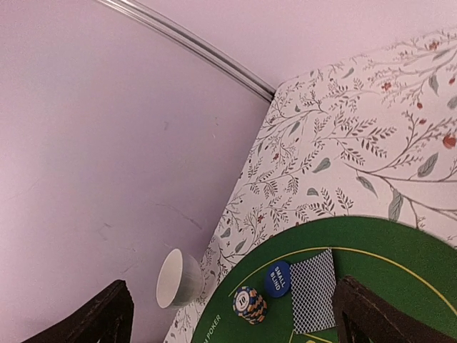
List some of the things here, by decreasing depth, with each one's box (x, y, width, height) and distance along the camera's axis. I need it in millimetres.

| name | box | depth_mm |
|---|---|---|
| white cup | [156, 249, 48, 60] | 372 |
| stack of poker chips | [233, 287, 34, 37] | 270 |
| playing card | [291, 249, 45, 85] | 238 |
| green poker mat | [191, 217, 266, 126] | 156 |

